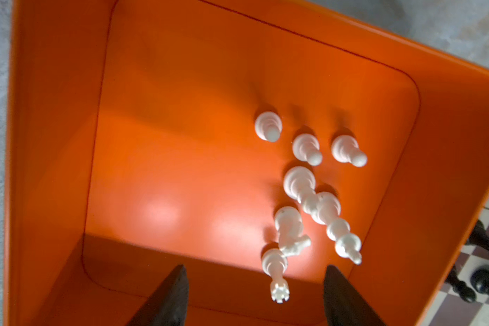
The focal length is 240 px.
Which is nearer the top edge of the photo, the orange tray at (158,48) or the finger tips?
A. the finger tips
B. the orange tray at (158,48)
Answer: B
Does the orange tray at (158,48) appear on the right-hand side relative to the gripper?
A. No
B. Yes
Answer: A
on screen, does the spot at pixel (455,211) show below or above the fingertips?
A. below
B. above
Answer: B
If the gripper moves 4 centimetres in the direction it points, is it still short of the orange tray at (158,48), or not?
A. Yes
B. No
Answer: A
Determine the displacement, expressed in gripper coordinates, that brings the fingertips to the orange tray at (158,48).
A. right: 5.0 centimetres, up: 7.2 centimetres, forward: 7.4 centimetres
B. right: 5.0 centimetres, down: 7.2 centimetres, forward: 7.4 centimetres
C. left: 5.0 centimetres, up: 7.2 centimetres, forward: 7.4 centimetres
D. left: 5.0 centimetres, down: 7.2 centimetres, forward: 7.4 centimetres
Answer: C
